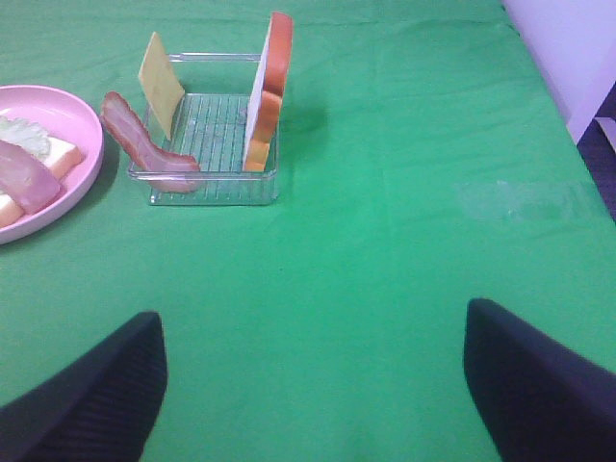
### Could you estimate how far the bacon at (26, 180) is from the fingertips of the gripper?
41.4 centimetres

